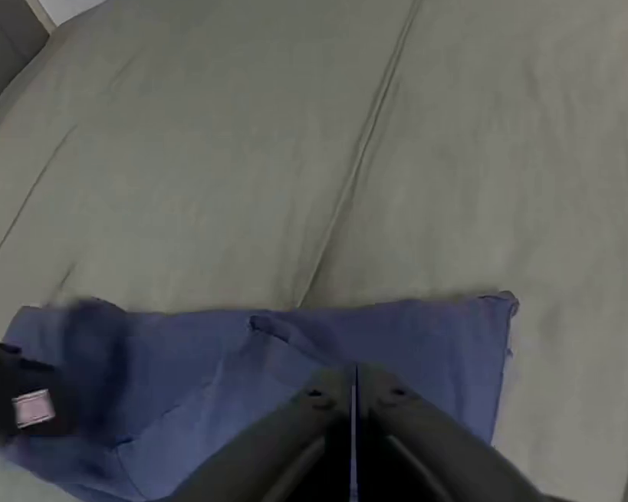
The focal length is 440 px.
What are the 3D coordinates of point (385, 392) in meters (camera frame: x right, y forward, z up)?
(0.016, 0.095, -0.032)

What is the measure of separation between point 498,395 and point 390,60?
34.2 cm

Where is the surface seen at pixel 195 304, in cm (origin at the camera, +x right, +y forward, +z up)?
(-9.5, 34.0, -4.4)

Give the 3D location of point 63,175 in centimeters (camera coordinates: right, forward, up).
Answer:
(-34.4, 52.9, 9.3)

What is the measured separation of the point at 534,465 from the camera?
0.669 ft

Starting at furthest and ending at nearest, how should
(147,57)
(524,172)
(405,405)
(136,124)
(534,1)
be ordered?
1. (147,57)
2. (136,124)
3. (534,1)
4. (524,172)
5. (405,405)

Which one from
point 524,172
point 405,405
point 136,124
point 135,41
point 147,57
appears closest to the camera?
point 405,405

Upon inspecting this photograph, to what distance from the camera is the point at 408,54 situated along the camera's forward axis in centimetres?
41.2

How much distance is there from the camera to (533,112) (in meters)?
0.322

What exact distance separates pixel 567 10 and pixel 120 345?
55.4 centimetres

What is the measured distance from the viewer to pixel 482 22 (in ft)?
1.323

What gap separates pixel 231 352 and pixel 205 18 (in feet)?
1.915

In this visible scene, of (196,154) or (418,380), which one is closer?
(418,380)

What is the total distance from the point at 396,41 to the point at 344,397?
0.433 metres

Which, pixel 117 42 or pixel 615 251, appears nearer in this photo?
pixel 615 251

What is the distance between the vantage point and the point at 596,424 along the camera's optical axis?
200 millimetres

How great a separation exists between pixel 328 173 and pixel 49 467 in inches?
12.94

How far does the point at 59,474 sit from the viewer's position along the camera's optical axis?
0.269 m

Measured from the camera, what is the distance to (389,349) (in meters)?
0.254

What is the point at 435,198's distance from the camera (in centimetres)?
31.4

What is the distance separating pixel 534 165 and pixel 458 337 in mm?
151

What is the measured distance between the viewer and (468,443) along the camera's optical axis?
7.4 cm

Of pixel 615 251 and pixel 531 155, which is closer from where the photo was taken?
pixel 615 251
